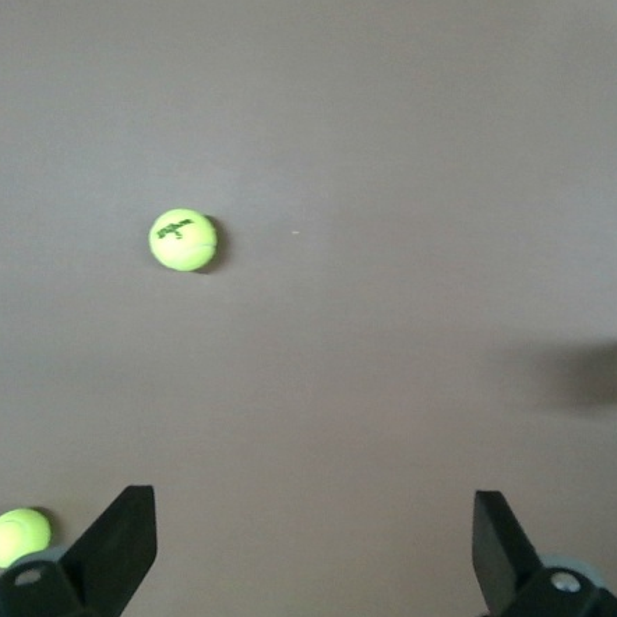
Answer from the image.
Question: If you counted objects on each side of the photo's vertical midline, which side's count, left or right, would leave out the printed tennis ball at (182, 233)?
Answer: Right

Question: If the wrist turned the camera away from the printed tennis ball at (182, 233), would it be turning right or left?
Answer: Right

